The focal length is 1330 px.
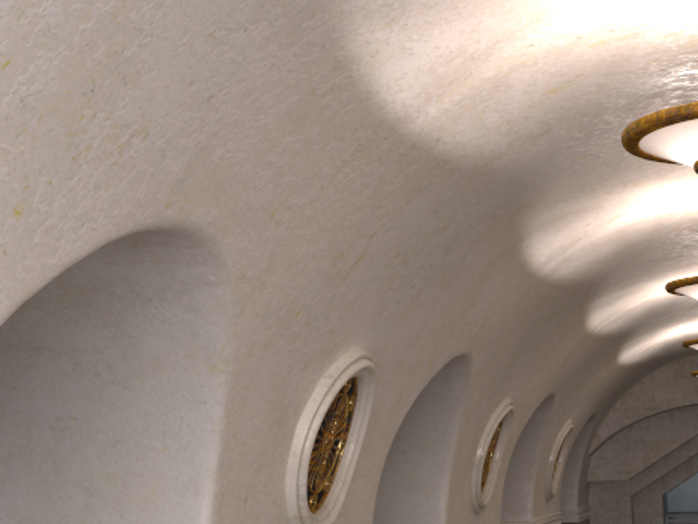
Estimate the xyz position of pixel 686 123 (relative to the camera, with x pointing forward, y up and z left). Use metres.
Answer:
(5.36, 0.56, -1.38)

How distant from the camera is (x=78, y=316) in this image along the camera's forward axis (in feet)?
20.9

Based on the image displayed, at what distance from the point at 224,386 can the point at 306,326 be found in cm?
84

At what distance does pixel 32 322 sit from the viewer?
254 inches

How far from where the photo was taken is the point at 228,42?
4.66 metres

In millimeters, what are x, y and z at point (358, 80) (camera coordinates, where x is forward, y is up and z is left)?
(5597, 758, -40)

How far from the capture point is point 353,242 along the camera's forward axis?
709 cm

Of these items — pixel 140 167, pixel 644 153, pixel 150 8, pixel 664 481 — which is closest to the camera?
pixel 150 8

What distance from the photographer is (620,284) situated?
13655mm

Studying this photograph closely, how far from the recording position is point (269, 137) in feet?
17.9

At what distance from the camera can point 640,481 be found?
25.7m

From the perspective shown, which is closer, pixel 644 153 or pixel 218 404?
pixel 644 153

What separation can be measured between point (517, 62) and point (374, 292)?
6.75 ft

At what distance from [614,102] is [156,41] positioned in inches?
151

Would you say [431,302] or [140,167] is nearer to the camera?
[140,167]

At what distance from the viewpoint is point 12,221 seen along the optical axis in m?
4.30

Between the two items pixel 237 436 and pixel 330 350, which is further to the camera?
pixel 330 350

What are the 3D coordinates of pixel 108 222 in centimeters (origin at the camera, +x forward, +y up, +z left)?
(483, 14, 85)

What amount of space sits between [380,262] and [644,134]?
2.45m

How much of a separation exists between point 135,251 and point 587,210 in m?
4.94

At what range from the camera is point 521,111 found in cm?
709

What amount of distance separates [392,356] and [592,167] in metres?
1.86

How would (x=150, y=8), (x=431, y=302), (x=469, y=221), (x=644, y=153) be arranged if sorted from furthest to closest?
1. (x=431, y=302)
2. (x=469, y=221)
3. (x=644, y=153)
4. (x=150, y=8)
